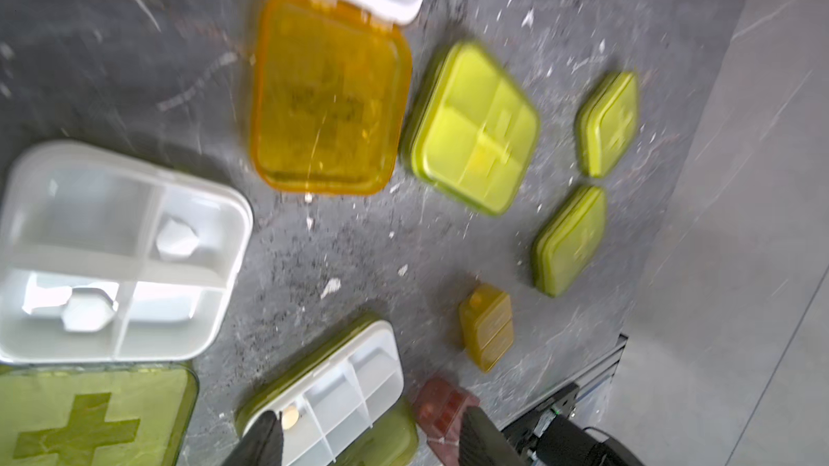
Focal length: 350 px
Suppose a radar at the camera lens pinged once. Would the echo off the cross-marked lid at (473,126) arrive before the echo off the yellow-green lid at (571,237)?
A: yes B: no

A

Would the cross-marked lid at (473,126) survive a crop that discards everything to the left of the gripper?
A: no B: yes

B

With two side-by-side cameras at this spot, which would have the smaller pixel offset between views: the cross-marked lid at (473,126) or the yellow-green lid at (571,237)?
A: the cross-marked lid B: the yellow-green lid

B

